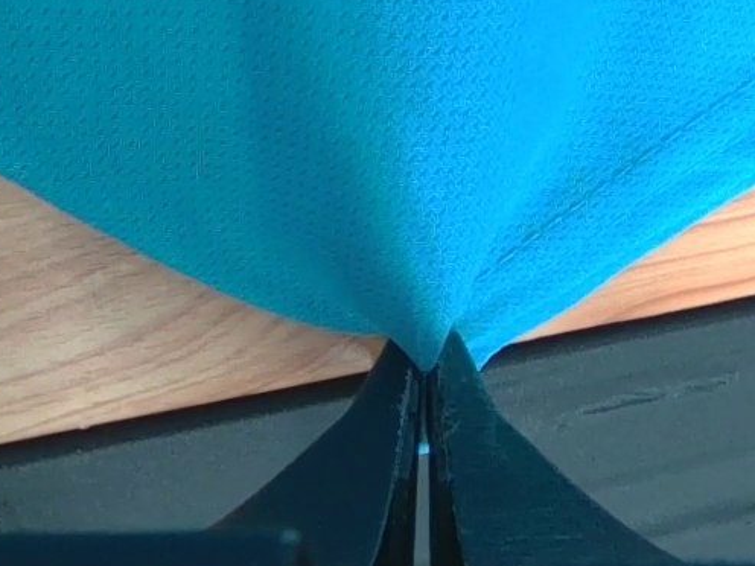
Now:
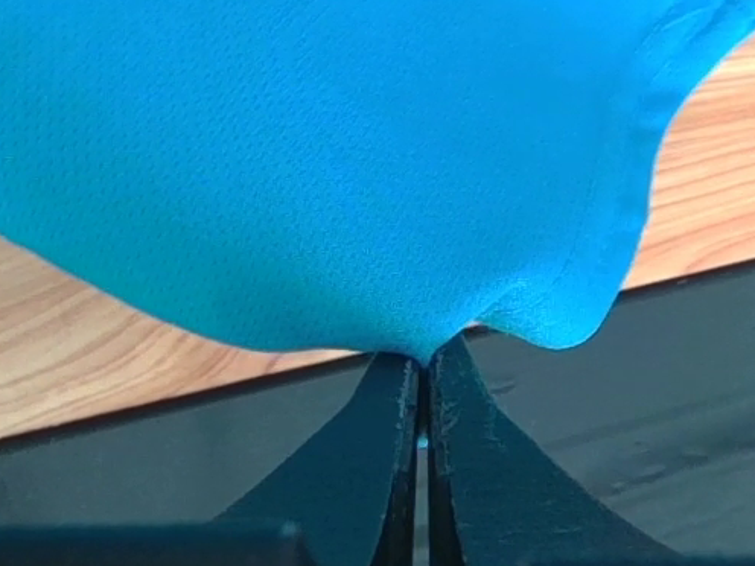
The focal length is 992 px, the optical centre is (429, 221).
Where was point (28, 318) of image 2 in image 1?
[38, 297]
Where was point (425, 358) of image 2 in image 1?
on the gripper
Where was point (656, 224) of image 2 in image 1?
out of view
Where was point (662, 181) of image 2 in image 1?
out of view
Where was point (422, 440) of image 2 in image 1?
on the gripper
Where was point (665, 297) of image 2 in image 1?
out of view
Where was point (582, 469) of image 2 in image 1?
out of view
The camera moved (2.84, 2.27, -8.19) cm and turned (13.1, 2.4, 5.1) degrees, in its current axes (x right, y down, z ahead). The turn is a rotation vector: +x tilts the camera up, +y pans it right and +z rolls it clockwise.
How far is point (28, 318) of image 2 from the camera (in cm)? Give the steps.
Same point in image 1: (38, 297)
Lens distortion: small
Corrected for the turn = (38, 297) rotated by (-13.1, -2.4, -5.1) degrees = (-13, 577)
Shift in y = 577 − 318 = 259 px
Pixels from centre = 577 − 221 = 356 px
Depth = (focal length × move down − pixels from centre × move ahead) / shift = (992 × 2.27 − 356 × (-8.19)) / 259 = (2251.84 − (-2915.64)) / 259 = 5167.48 / 259 = 20.0 cm
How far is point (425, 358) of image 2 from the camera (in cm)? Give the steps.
Same point in image 1: it moves with the camera, so can't triangulate
Estimated depth ≈ 12.9 cm
